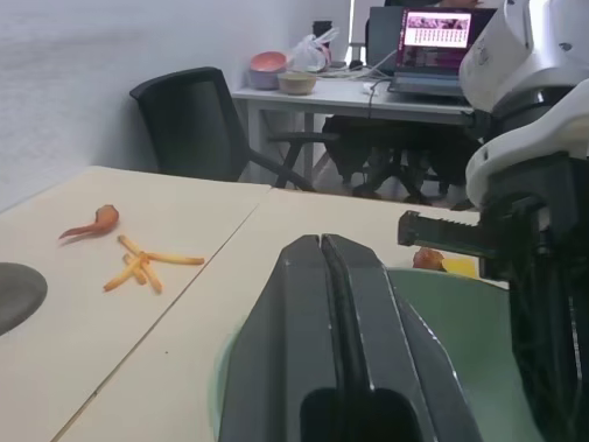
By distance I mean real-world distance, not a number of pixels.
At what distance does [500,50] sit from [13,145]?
2.300 feet

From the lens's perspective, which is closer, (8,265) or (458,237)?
(458,237)

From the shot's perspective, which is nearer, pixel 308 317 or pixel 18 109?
pixel 308 317

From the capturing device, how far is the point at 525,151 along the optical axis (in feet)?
0.597

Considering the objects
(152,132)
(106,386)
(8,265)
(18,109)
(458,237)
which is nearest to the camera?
(458,237)

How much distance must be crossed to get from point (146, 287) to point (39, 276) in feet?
0.378

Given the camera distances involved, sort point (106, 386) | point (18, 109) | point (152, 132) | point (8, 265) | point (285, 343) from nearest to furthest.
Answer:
1. point (285, 343)
2. point (106, 386)
3. point (8, 265)
4. point (18, 109)
5. point (152, 132)

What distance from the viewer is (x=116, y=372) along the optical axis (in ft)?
1.142

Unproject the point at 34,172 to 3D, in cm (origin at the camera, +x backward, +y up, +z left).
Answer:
(-73.2, 7.9, 42.1)

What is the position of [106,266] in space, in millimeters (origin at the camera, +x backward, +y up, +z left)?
(-492, -49, 203)

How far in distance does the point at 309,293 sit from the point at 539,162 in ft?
0.472

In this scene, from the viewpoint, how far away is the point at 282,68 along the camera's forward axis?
4.678 ft

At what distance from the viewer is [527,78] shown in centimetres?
21.3

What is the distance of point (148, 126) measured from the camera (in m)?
0.943

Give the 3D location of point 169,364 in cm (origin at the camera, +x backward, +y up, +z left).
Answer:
(-35.8, -11.3, 9.8)

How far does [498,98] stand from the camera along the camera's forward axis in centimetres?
23.7

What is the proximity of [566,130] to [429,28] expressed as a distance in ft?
4.232

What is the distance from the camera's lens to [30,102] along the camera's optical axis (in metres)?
0.710

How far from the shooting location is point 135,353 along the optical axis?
0.367 m

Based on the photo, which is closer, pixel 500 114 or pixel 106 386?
pixel 500 114

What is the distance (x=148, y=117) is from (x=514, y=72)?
83.2 cm

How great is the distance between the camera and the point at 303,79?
1340mm

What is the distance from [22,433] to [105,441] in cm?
5.8
